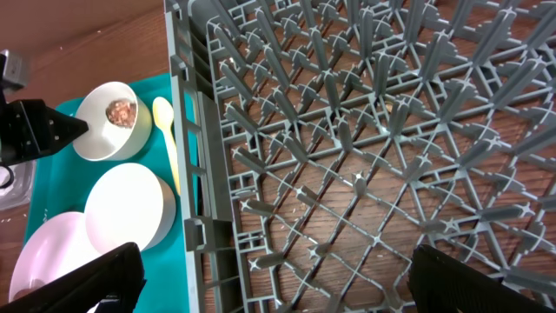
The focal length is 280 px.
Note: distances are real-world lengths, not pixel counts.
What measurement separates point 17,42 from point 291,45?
1.834ft

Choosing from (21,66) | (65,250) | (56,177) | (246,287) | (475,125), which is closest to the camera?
(475,125)

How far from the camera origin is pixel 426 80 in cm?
31.6

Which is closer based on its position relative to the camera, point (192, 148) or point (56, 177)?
point (192, 148)

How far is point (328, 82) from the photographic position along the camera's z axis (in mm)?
278

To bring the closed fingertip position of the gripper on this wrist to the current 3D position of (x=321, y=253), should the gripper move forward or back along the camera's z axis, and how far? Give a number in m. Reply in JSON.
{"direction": "forward", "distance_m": 0.157}

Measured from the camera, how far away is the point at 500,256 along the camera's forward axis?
0.838 ft

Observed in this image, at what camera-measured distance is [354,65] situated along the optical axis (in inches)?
13.56

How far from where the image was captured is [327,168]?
32.6 centimetres

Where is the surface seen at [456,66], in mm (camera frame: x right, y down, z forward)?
(206, -101, 318)

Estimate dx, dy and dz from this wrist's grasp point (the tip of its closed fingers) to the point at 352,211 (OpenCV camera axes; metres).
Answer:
(0.086, 0.028, 0.221)

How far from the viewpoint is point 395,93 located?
33.0 cm

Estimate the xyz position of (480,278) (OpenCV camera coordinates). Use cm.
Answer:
(5.0, 3.0, 6.8)

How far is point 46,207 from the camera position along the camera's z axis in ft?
1.48

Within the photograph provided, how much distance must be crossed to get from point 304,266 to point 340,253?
0.140ft

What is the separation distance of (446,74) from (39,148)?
1.566 ft

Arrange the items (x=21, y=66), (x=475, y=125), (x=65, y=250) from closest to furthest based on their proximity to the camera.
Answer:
(x=475, y=125) < (x=21, y=66) < (x=65, y=250)

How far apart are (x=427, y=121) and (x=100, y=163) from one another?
0.47 meters

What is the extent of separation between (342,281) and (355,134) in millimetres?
164

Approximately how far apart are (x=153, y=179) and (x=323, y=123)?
0.743ft

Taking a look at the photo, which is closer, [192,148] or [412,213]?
[412,213]

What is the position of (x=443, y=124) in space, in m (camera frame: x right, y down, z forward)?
(0.180, -0.033, 0.301)

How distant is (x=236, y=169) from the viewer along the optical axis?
36.5cm

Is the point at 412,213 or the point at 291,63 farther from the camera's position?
the point at 291,63

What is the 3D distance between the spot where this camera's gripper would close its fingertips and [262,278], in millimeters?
251

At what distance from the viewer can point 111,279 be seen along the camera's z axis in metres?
0.08

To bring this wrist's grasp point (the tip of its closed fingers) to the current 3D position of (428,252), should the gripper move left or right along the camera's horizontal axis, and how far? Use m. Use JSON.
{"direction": "right", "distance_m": 0.047}
